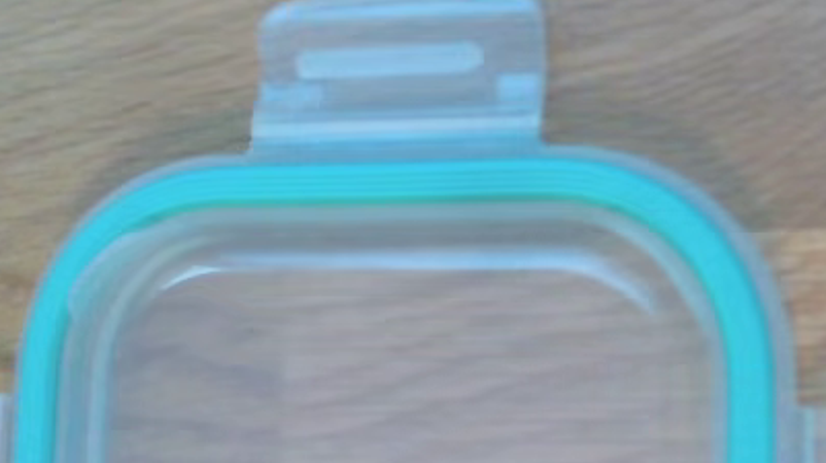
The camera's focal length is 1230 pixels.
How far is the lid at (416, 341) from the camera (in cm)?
20.6
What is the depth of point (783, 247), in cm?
18.9
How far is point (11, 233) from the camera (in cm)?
22.2
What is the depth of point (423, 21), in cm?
20.6
